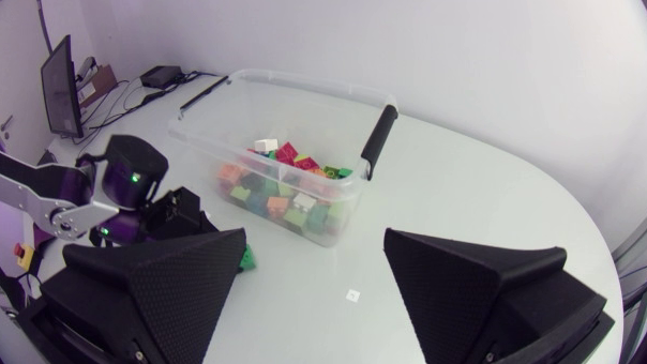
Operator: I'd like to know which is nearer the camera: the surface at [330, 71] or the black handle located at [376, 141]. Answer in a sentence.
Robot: Depth-wise, of the surface at [330, 71] and the black handle located at [376, 141], the nearer is the black handle located at [376, 141].
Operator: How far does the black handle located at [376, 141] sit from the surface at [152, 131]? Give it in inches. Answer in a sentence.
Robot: The surface at [152, 131] and the black handle located at [376, 141] are 26.6 inches apart.
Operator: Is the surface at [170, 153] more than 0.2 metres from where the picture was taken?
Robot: Yes.
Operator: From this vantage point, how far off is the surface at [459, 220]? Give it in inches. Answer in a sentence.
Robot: The surface at [459, 220] appears at a camera distance of 14.8 inches.
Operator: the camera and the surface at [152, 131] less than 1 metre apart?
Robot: Yes.
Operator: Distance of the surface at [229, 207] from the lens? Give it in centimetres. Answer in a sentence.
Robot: Looking through the camera, the surface at [229, 207] is about 41.0 centimetres away.
